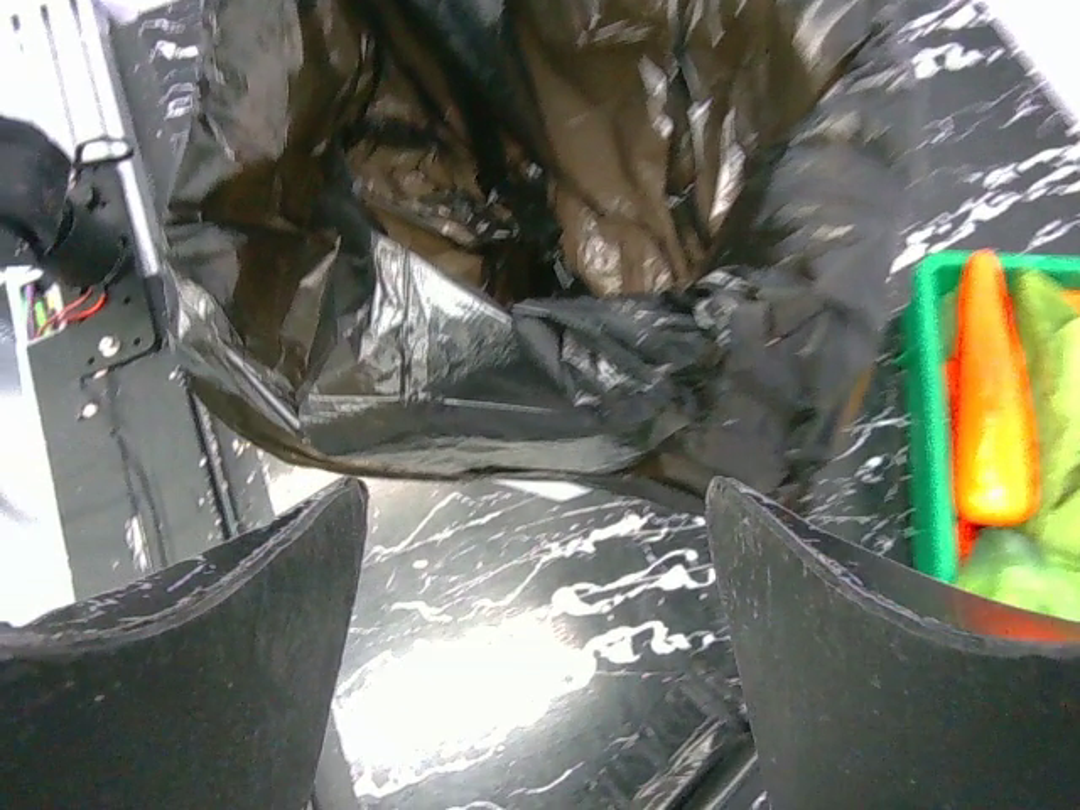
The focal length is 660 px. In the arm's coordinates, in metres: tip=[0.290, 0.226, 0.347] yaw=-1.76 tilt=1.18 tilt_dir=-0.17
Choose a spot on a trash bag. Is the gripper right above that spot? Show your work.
Trash bag: at (545, 321)
Going straight down, the gripper lands at: (574, 584)
Gap right in the picture ~ 0.002 m
Gap up in the picture ~ 0.041 m
Picture right, in the arm's axes = (cos(yaw), sin(yaw)) = (cos(-1.76), sin(-1.76)) = (-0.188, -0.982)
Picture up, in the arm's axes = (-sin(yaw), cos(yaw)) = (0.982, -0.188)
Move = gap right * picture right + gap up * picture up = 0.002 * (-0.188, -0.982) + 0.041 * (0.982, -0.188) = (0.040, -0.010) m
New position = tip + move = (0.290, 0.226) + (0.040, -0.010) = (0.330, 0.216) m
Length of the move = sqrt(0.040**2 + (-0.010)**2) = 0.041 m
Lined up (within 0.02 m)? 0.041 >= 0.02, so no
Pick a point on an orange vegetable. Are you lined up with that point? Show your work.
Orange vegetable: at (996, 471)
Going straight down, the gripper lands at: (574, 584)
Gap right in the picture ~ 0.255 m
Gap up in the picture ~ 0.056 m
Picture right, in the arm's axes = (cos(yaw), sin(yaw)) = (cos(-1.76), sin(-1.76)) = (-0.188, -0.982)
Picture up, in the arm's axes = (-sin(yaw), cos(yaw)) = (0.982, -0.188)
Move = gap right * picture right + gap up * picture up = 0.255 * (-0.188, -0.982) + 0.056 * (0.982, -0.188) = (0.007, -0.261) m
New position = tip + move = (0.290, 0.226) + (0.007, -0.261) = (0.297, -0.035) m
Length of the move = sqrt(0.007**2 + (-0.261)**2) = 0.261 m
Lined up (within 0.02 m)? 0.261 >= 0.02, so no
